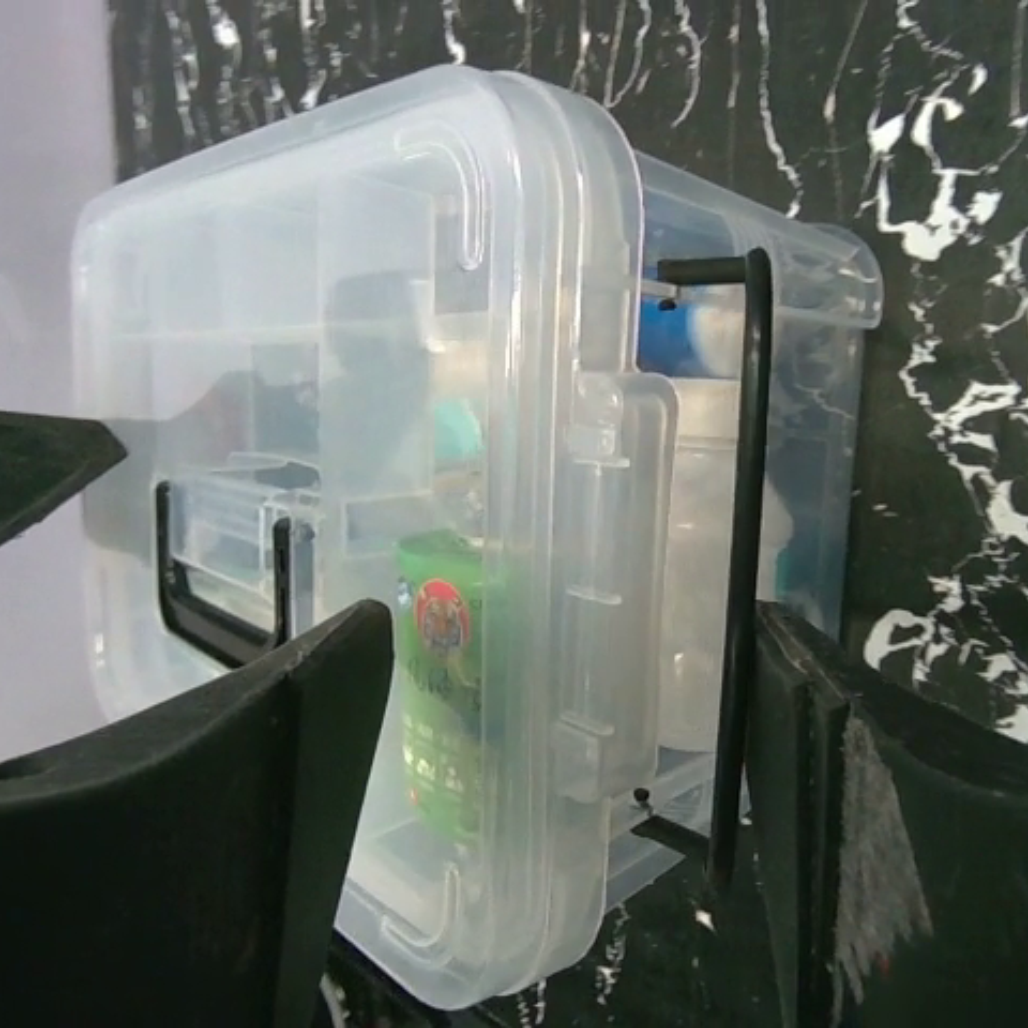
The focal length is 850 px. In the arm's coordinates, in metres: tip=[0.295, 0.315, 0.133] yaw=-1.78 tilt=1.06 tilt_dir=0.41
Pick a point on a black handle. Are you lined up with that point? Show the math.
Black handle: at (204, 626)
Going straight down, the gripper lands at: (561, 616)
Gap right in the image ≈ -0.109 m
Gap up in the image ≈ -0.016 m
Image right, in the arm's axes = (cos(yaw), sin(yaw)) = (cos(-1.78), sin(-1.78)) = (-0.208, -0.978)
Image up, in the arm's axes = (-sin(yaw), cos(yaw)) = (0.978, -0.208)
Move = gap right × image right + gap up × image up = -0.109 × (-0.208, -0.978) + (-0.016) × (0.978, -0.208) = (0.007, 0.110) m
Goal = tip + move = (0.295, 0.315) + (0.007, 0.110) = (0.302, 0.425) m
Length of the move = √(0.007² + 0.110²) = 0.110 m
Lined up (within 0.02 m)? 0.110 ≥ 0.02, so no
